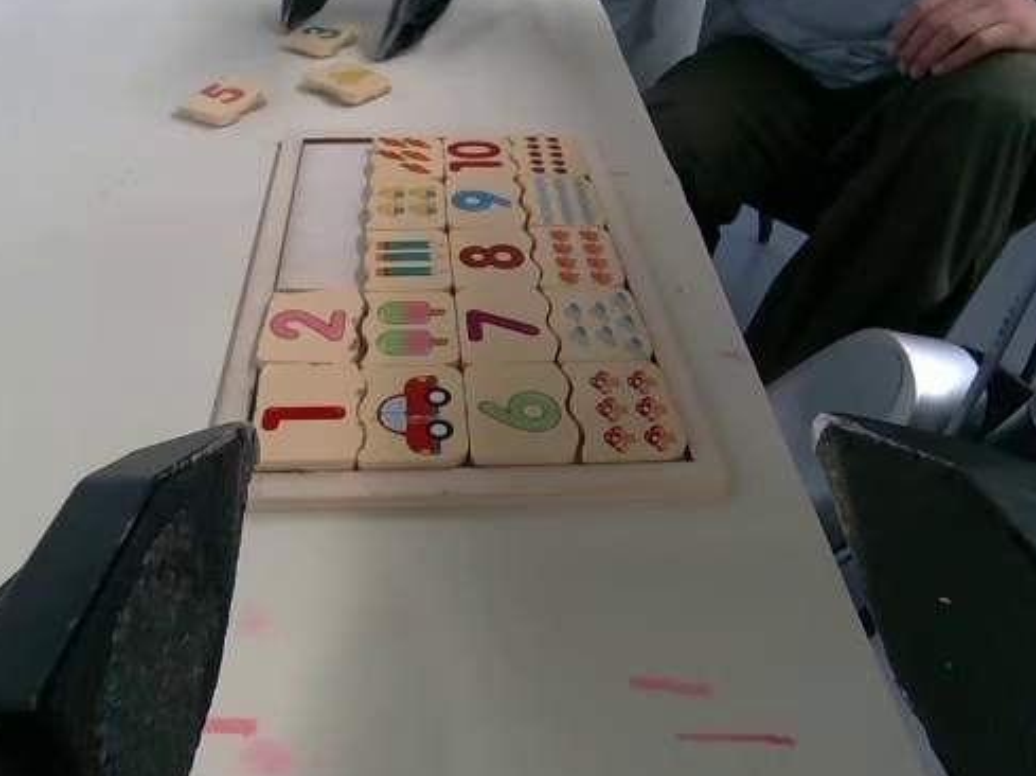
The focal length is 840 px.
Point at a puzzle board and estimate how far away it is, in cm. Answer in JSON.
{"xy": [452, 338], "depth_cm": 25.1}
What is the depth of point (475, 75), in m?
0.419
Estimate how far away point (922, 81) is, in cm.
84.5
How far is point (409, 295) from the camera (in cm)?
26.7
